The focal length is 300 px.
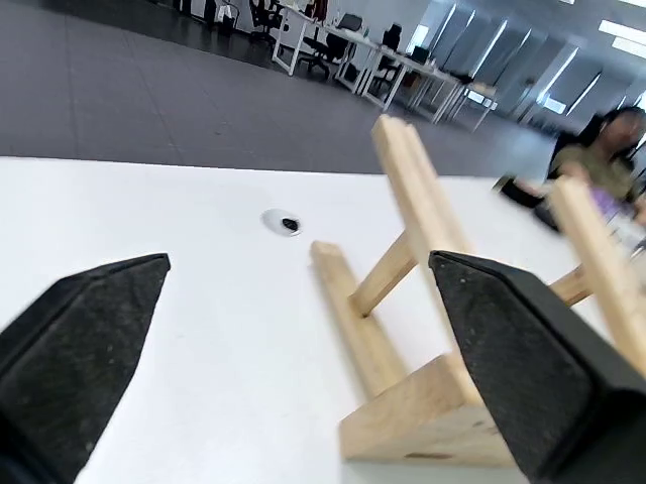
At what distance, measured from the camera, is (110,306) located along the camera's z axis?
7.2 centimetres

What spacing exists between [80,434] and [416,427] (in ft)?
0.556

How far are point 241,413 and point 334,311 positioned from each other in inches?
5.34

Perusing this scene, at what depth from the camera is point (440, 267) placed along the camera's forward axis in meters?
0.093

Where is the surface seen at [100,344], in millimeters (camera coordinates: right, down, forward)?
(-48, 20, 68)

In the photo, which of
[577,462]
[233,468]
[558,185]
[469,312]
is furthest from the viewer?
[558,185]

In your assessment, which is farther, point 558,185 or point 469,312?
point 558,185

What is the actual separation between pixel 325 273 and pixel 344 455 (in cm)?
18.5

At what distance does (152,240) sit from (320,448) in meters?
0.254

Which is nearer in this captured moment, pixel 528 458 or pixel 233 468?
pixel 528 458

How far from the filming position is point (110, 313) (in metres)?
0.071

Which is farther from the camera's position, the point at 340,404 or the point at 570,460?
the point at 340,404

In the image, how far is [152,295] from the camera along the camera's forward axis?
8.9cm

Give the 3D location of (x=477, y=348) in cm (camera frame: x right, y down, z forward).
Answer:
(3.8, 2.3, 7.4)

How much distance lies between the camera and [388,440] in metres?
0.196

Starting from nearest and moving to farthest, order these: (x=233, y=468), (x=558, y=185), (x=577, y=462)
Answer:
(x=577, y=462)
(x=233, y=468)
(x=558, y=185)

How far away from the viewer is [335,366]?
27.6 cm

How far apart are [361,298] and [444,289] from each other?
0.751 ft

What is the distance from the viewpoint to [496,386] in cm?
6.8

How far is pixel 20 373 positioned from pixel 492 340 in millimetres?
89

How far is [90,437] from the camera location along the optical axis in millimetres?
64

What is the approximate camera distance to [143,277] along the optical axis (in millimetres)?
85

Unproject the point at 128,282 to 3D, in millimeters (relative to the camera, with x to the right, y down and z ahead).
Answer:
(-49, 7, 78)
